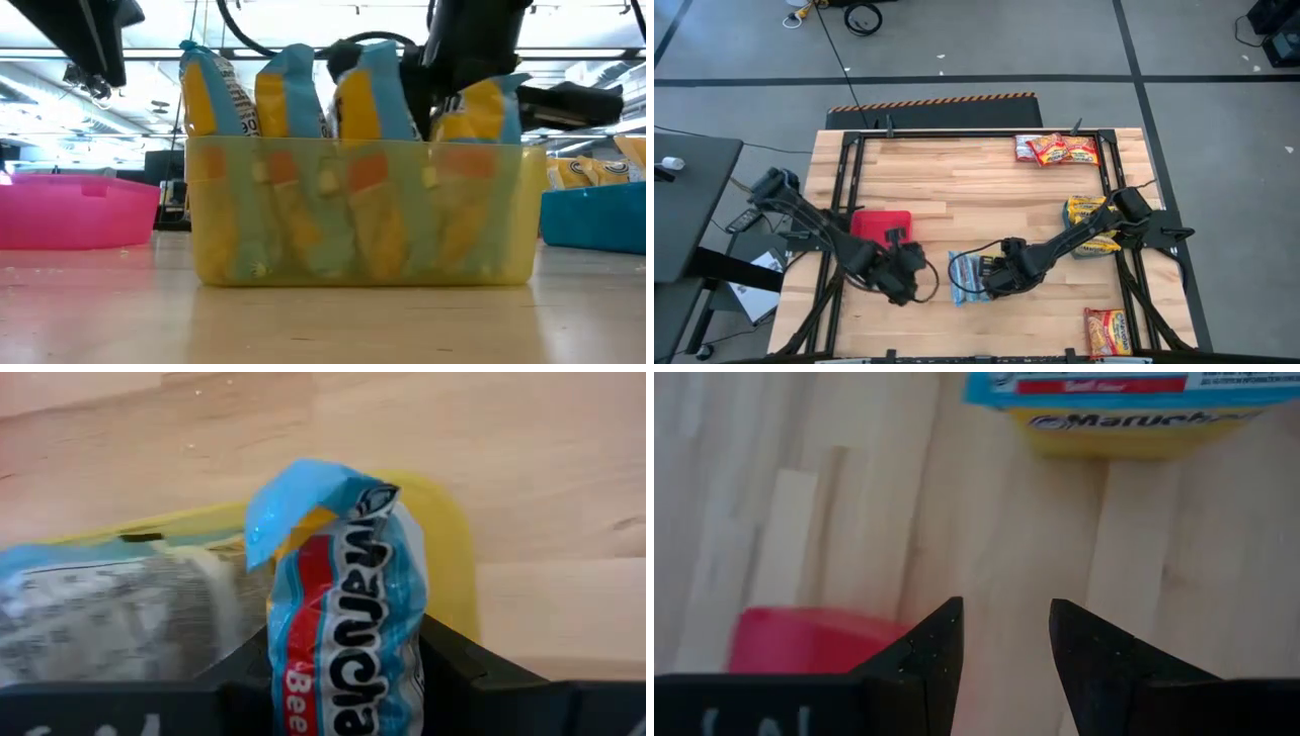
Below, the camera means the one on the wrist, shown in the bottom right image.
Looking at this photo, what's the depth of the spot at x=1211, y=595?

It's about 0.217 m away.

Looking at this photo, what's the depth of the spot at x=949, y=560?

It's about 0.250 m away.

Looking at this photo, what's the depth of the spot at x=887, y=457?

It's about 0.264 m away.

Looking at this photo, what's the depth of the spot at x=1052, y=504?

It's about 0.239 m away.

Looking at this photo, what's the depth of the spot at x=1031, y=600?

It's about 0.238 m away.

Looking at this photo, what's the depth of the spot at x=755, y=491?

It's about 0.285 m away.

